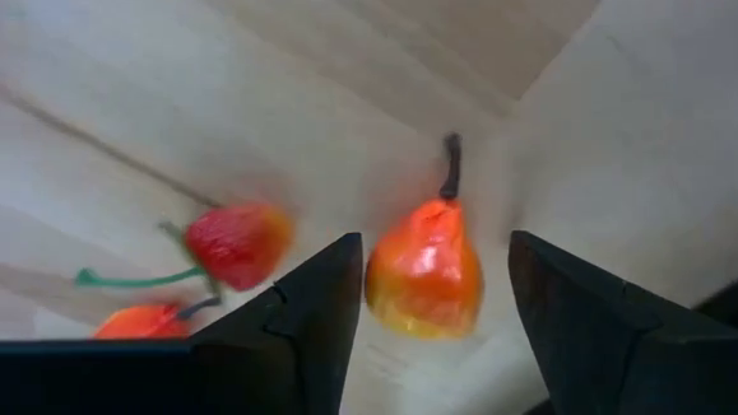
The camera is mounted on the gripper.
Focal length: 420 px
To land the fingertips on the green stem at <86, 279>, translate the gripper 11.8 cm left, 2.3 cm down and 2.2 cm forward.
